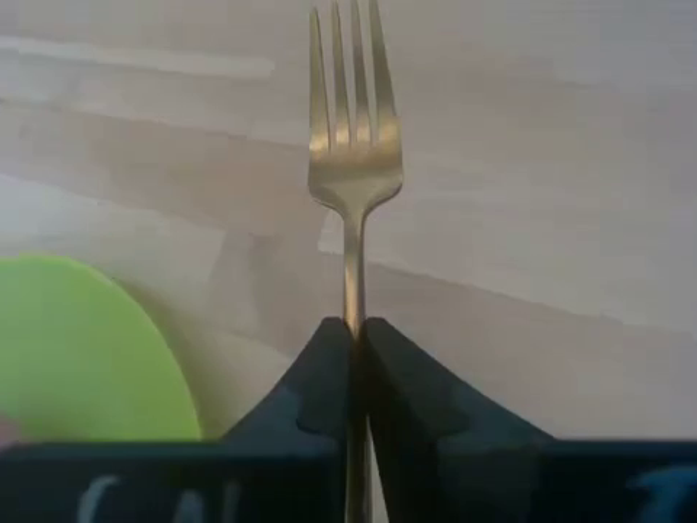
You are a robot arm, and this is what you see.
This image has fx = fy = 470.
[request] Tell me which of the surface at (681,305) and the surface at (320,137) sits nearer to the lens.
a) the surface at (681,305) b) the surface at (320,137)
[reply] b
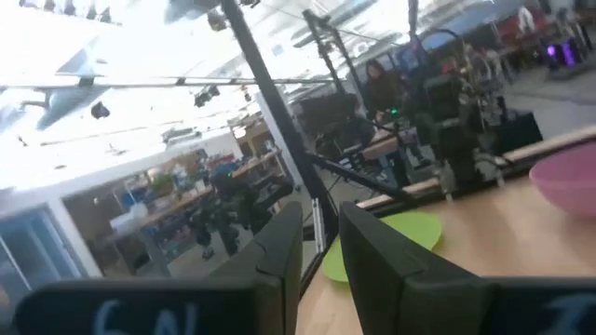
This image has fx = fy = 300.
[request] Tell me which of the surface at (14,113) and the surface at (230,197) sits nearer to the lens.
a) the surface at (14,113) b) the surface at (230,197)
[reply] b
